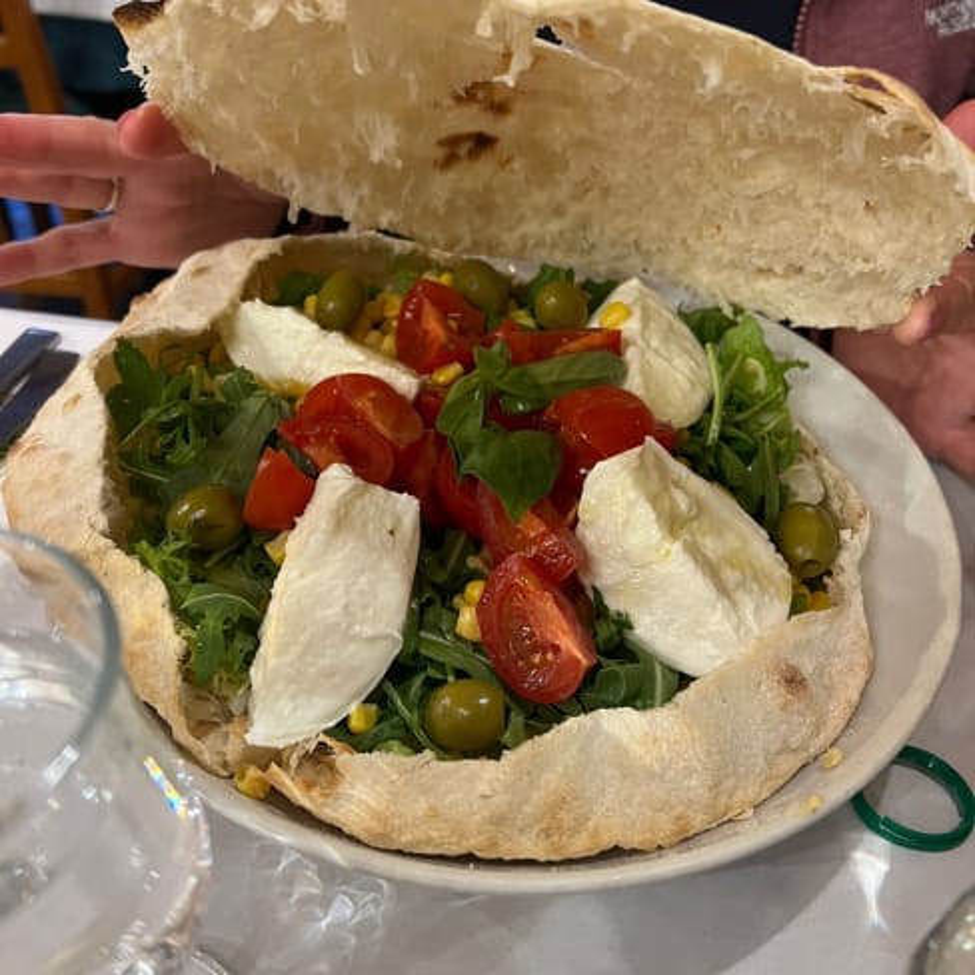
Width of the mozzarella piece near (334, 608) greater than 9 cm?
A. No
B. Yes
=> A
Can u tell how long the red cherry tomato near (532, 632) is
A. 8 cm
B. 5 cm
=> B
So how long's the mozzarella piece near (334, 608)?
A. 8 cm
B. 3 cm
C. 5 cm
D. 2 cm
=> A
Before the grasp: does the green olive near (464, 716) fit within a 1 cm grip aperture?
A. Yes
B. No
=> B
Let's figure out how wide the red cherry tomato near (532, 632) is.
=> 3 cm
